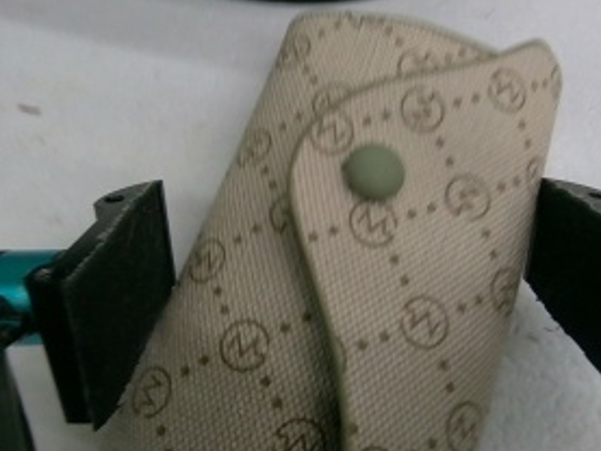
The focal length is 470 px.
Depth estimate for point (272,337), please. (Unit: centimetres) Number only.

7.3

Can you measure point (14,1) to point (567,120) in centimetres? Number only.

15.2

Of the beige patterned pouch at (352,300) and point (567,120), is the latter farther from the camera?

Yes.

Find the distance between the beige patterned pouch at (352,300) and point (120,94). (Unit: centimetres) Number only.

8.5

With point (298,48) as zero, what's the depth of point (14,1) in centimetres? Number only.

3.8

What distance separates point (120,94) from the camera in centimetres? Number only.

12.1

